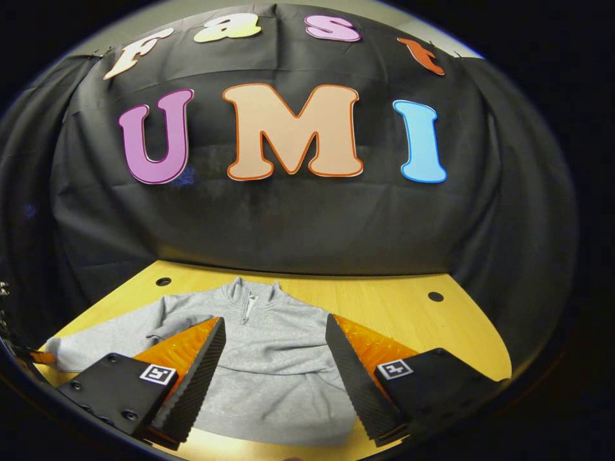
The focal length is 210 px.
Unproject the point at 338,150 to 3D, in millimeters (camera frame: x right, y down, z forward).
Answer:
(95, -255, 535)

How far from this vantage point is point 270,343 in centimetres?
33.5

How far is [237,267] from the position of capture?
0.64 meters

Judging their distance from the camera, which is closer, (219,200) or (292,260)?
(219,200)

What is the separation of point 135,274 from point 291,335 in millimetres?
695

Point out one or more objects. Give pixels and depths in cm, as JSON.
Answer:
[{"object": "yellow table", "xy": [394, 313], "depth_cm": 46.9}]

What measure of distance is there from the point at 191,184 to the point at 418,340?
762 millimetres

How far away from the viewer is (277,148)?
510 mm

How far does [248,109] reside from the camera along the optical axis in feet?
1.48

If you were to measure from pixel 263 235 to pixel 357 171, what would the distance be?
13.91 inches

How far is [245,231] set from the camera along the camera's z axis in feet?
1.96

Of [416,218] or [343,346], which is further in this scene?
[416,218]

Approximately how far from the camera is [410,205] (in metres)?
0.59

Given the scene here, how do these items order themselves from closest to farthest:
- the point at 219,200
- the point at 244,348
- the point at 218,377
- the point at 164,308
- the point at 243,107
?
the point at 218,377, the point at 244,348, the point at 164,308, the point at 243,107, the point at 219,200

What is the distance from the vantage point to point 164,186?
1.642ft

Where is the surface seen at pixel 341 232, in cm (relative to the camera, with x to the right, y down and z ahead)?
(10.2, 0.5, 61.3)

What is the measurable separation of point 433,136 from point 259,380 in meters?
0.87

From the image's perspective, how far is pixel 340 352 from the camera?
0.369 feet
